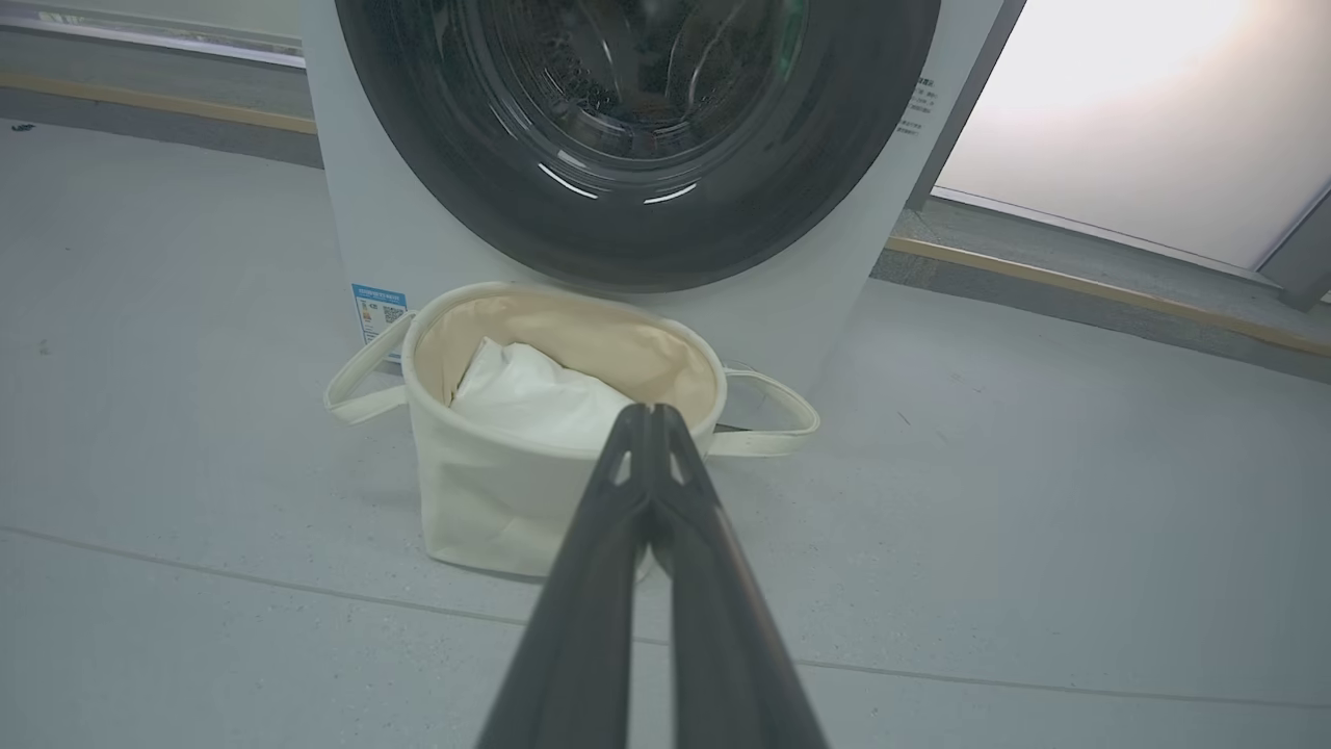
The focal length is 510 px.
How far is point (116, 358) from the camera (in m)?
0.680
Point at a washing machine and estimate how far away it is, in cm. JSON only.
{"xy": [653, 154], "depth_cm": 55.1}
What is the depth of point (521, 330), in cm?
62.6
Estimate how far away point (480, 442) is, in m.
0.405
